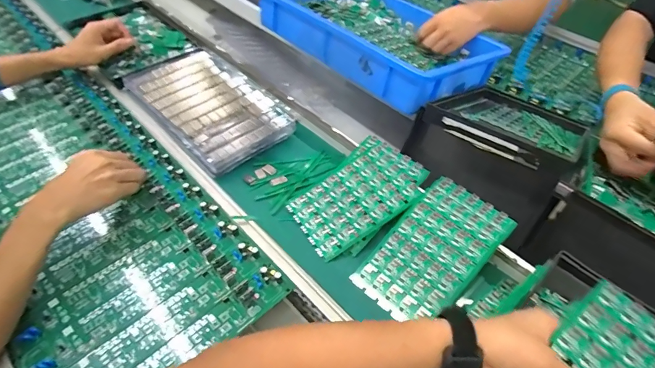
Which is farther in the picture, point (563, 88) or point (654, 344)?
point (563, 88)

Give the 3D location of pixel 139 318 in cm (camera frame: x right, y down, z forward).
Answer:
(-22.6, 16.2, 47.1)

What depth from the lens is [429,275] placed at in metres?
0.48

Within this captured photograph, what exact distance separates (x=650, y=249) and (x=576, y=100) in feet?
1.22

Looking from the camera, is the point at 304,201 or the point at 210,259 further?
the point at 304,201

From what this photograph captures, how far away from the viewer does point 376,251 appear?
1.663ft

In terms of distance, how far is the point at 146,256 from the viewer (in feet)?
1.73

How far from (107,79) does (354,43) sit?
1.585ft

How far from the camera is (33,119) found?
2.292ft

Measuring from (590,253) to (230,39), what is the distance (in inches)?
37.02

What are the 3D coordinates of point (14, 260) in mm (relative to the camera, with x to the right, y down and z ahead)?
(-336, 82, 419)

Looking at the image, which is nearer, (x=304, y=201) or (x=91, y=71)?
(x=304, y=201)

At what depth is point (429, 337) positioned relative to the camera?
321mm

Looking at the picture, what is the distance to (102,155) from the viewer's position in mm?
496

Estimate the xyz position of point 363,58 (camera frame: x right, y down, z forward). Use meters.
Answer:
(0.060, -0.208, 0.650)

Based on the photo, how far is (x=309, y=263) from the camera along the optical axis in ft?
1.71

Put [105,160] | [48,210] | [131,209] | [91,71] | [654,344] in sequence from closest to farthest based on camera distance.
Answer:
[654,344], [48,210], [105,160], [131,209], [91,71]

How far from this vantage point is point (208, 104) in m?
0.66

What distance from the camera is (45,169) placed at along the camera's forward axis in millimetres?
636

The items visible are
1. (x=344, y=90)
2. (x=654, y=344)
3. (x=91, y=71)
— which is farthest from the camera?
(x=344, y=90)

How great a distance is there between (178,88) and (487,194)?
0.54 metres

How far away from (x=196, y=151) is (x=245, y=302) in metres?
0.25

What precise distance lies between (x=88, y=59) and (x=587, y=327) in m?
0.90
